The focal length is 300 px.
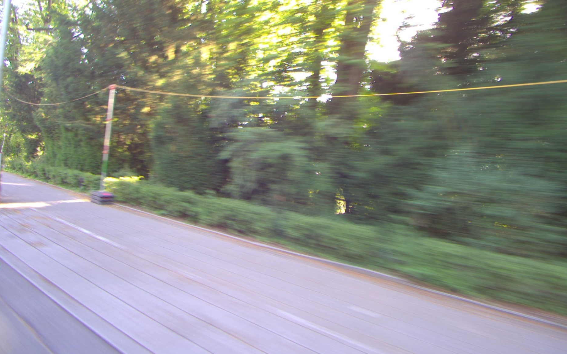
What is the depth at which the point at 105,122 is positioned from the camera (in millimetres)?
11422

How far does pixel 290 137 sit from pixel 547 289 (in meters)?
6.02

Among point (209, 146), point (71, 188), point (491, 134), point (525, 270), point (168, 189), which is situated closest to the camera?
point (525, 270)

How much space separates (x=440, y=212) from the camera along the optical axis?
5529mm

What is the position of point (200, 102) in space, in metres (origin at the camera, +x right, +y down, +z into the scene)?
(-2.38, -2.04, 8.73)

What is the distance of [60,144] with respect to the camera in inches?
559

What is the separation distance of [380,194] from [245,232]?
10.3ft

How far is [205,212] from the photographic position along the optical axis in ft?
23.7

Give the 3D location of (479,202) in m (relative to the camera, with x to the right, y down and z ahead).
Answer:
(3.25, 0.42, 5.00)

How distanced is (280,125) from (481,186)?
502cm

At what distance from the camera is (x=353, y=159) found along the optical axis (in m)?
7.94

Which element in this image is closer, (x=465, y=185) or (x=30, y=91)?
(x=465, y=185)

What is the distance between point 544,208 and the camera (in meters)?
4.56

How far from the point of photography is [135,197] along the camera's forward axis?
8896mm

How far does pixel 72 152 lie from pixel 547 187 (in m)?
15.2

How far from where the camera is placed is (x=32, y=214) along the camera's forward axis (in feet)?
22.6

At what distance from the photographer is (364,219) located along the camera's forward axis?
6889 millimetres

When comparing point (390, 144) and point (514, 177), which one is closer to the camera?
point (514, 177)

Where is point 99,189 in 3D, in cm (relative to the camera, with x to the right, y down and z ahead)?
(-651, 41, 1063)

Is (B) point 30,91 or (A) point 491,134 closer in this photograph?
(A) point 491,134

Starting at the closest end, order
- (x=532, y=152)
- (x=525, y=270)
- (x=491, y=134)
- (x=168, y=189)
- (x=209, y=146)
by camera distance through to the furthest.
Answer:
(x=525, y=270), (x=532, y=152), (x=491, y=134), (x=168, y=189), (x=209, y=146)

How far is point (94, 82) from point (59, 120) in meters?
2.26

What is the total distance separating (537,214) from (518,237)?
0.45 metres
